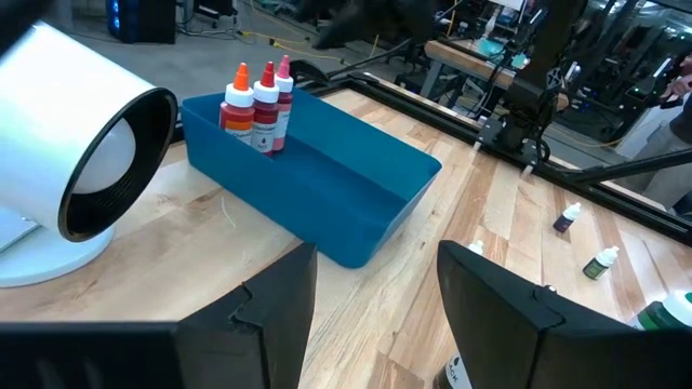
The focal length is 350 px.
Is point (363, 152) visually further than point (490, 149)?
No

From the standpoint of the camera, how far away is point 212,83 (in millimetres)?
2581

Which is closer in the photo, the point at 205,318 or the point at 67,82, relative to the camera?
the point at 205,318

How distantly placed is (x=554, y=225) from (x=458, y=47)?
1.868 m

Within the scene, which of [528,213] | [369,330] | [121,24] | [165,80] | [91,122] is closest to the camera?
[91,122]

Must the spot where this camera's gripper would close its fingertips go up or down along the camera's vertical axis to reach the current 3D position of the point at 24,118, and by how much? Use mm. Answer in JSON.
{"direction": "up", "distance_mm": 58}

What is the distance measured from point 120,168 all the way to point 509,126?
2.181 ft

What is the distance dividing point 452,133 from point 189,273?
2.007 ft

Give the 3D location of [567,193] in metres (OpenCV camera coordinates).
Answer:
(0.413, -0.007, 0.657)

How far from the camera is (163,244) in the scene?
0.292 meters

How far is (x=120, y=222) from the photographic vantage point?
0.298 metres

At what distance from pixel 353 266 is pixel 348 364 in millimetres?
94

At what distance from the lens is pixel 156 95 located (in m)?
0.215

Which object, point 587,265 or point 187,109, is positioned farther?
point 587,265

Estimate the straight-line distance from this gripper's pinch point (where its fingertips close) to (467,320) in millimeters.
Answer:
33

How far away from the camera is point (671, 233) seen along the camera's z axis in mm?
633

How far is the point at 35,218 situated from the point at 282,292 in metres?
0.192

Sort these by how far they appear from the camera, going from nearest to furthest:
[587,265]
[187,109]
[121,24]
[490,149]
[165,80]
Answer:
[187,109]
[587,265]
[490,149]
[165,80]
[121,24]

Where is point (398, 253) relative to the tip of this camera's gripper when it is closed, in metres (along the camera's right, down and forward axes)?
(0.043, 0.040, 0.264)

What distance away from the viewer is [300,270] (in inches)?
3.30

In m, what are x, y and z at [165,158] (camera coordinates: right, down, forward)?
(-0.203, -0.044, 0.387)

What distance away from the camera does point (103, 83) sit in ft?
0.605

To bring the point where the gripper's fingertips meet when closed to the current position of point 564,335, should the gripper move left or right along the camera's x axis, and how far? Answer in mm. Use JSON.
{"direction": "right", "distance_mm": 23}

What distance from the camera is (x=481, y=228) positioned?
0.467 meters

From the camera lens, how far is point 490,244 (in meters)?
0.441

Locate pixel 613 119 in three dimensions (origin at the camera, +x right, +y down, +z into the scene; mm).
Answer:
(2376, -702, 3106)

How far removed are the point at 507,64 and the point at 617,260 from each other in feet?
5.926
